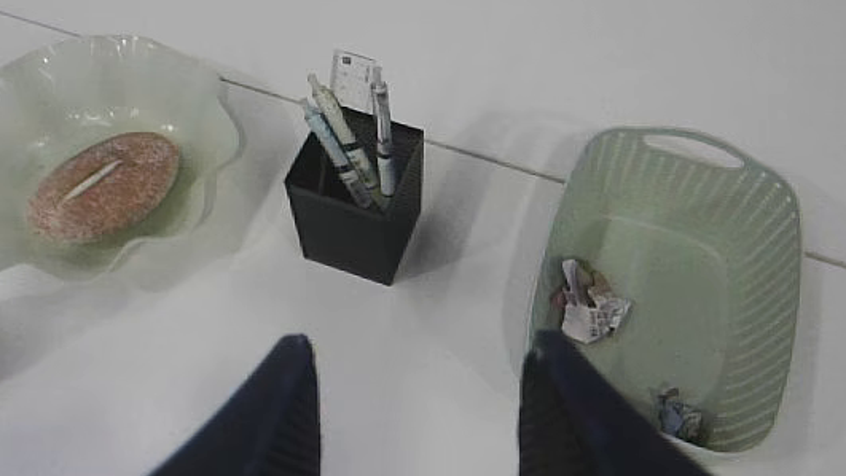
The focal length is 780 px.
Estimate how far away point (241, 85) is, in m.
0.682
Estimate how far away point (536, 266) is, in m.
0.591
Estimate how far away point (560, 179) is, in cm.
63.1
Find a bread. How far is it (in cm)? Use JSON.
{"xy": [104, 187], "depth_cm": 55.9}
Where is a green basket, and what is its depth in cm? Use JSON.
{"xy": [740, 239], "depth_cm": 56.9}
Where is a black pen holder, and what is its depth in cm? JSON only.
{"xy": [354, 209], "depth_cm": 49.6}
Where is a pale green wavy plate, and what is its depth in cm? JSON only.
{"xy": [8, 110], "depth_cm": 61.8}
